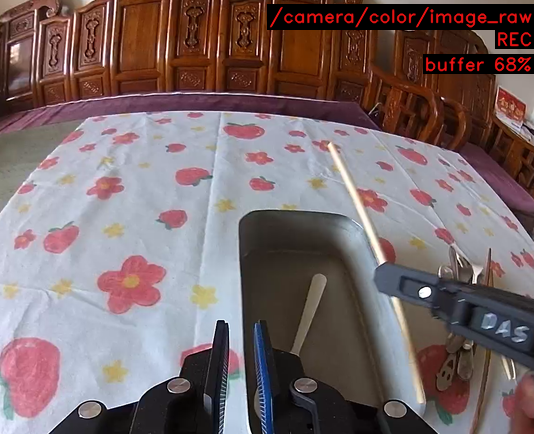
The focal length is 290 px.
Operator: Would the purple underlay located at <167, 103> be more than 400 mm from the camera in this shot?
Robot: Yes.
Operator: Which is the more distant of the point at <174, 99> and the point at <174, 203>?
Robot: Looking at the point at <174, 99> and the point at <174, 203>, the one further back is the point at <174, 99>.
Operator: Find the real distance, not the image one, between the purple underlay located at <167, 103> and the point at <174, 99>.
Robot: The 3D distance between the purple underlay located at <167, 103> and the point at <174, 99> comes to 48 mm.
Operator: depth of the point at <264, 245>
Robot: The point at <264, 245> is at a depth of 292 mm.
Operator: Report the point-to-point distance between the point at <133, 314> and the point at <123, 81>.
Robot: The distance of the point at <133, 314> from the point at <123, 81> is about 1249 mm.
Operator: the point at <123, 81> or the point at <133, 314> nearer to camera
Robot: The point at <123, 81> and the point at <133, 314> differ in depth, and the closer of them is the point at <133, 314>.
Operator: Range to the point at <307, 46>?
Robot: The camera depth at the point at <307, 46> is 1115 mm.
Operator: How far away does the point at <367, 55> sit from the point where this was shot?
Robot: The z-distance from the camera to the point at <367, 55> is 1137 mm.
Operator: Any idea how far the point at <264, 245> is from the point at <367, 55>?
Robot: Straight-line distance, the point at <264, 245> to the point at <367, 55>: 1249 mm.
